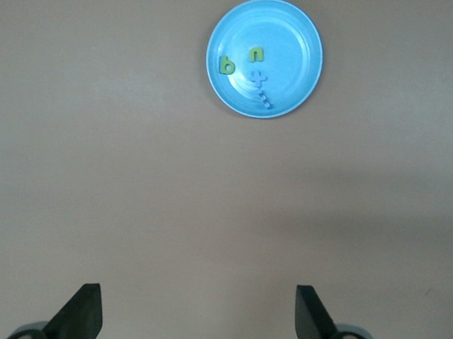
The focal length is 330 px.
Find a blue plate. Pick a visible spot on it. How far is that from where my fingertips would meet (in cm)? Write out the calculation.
Where the fingertips would meet: at (198, 304), depth ≈ 16.4 cm
Blue plate: at (293, 32), depth ≈ 57.2 cm
Ahead = object depth − fingertip depth = 57.2 − 16.4 = 40.8 cm
Right of the fingertips ≈ 14.0 cm
Down from the fingertips ≈ -31.9 cm
Total distance = √(ahead² + right² + down²) = √(40.8² + 14.0² + (-31.9)²) = 53.6 cm
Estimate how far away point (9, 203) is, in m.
0.679
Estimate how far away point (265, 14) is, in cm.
56.9
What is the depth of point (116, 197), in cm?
65.8
